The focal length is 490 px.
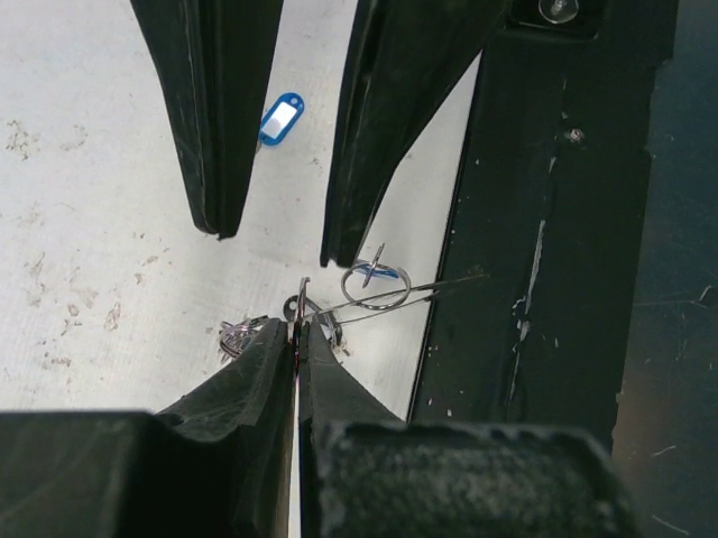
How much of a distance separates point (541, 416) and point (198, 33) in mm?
333

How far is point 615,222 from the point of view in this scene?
37.0cm

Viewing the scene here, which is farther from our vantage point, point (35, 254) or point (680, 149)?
point (680, 149)

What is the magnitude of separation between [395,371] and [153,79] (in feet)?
0.99

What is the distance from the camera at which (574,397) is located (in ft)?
1.14

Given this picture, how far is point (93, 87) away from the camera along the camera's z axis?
37.9 cm

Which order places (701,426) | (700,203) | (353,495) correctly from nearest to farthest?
(353,495) < (701,426) < (700,203)

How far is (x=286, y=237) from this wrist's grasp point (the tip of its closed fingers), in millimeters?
221

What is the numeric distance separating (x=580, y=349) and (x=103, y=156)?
386mm

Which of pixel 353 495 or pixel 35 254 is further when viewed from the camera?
pixel 35 254

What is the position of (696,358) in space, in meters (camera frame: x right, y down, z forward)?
(0.231, 0.062, 0.354)

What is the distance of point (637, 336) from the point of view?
1.165ft

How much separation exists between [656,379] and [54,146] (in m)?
0.48

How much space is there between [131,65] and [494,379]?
14.73 inches

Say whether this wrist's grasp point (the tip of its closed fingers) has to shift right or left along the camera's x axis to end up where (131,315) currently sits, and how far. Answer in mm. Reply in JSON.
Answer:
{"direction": "left", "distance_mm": 150}

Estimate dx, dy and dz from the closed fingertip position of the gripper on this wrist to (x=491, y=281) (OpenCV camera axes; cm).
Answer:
(11.4, -0.9, 21.2)

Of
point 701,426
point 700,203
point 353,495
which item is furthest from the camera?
point 700,203

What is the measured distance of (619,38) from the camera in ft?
1.30

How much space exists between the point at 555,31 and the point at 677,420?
299 mm

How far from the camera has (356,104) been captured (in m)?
0.09

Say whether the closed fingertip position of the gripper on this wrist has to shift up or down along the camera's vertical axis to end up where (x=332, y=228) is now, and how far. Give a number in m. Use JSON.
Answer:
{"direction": "up", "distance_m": 0.028}

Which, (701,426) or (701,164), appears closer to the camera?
(701,426)

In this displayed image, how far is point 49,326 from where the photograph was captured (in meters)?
0.34

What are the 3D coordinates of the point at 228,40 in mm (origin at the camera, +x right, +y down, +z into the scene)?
(-24, -42, 89)

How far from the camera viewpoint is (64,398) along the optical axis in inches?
13.15

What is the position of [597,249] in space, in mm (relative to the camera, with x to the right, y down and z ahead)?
(170, -14, 366)

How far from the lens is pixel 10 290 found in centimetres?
34.6
